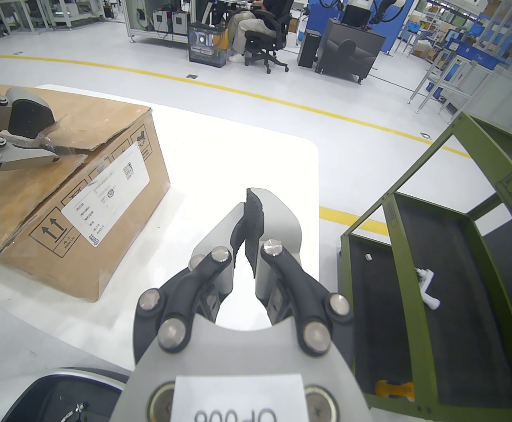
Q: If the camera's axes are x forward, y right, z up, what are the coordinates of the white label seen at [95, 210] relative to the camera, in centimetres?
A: (22.3, -18.2, -0.7)
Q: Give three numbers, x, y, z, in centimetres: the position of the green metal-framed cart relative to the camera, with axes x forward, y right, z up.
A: (44.4, 40.7, -34.0)
